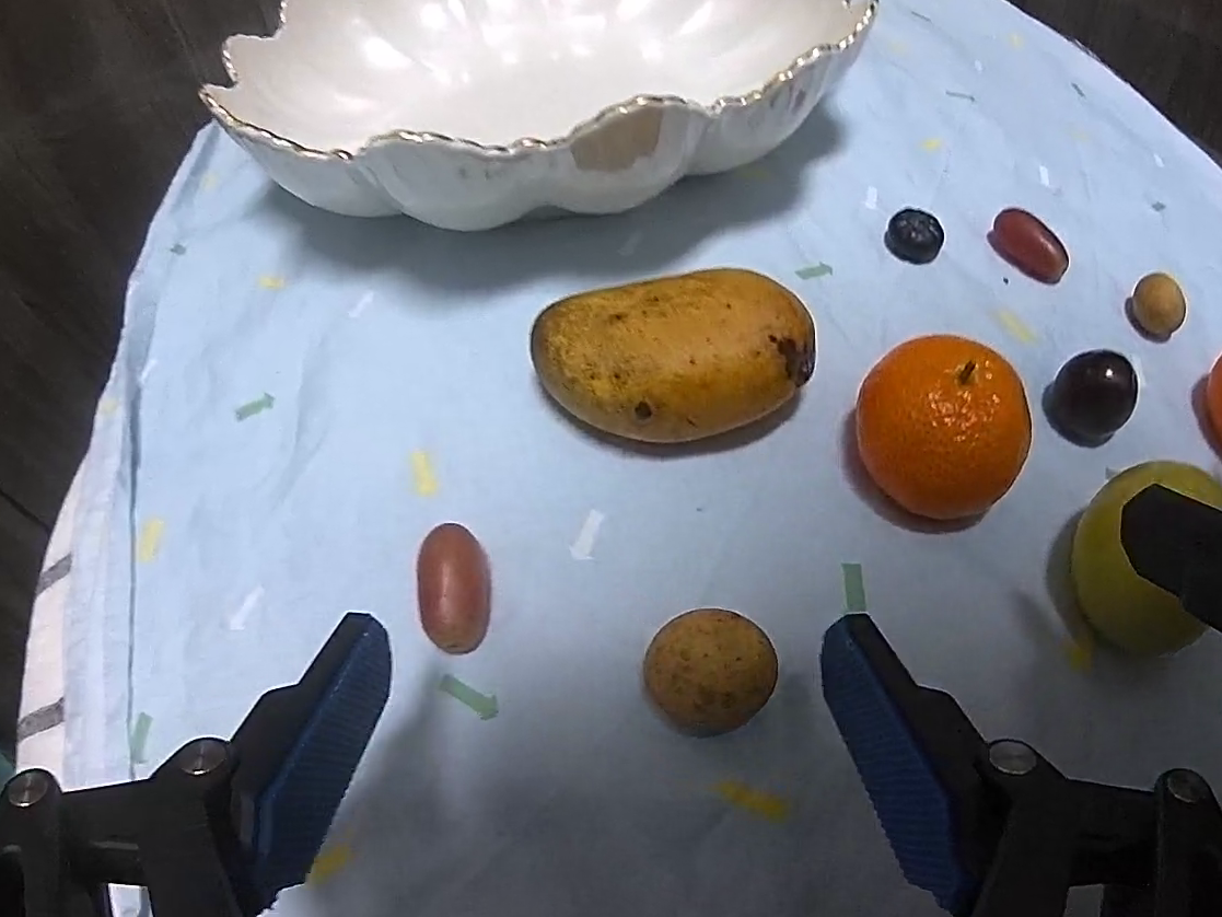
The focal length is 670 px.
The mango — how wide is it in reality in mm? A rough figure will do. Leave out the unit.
44

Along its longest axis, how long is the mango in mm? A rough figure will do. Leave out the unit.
71

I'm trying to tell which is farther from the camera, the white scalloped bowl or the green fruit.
white scalloped bowl

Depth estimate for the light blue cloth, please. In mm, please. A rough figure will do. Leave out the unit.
203

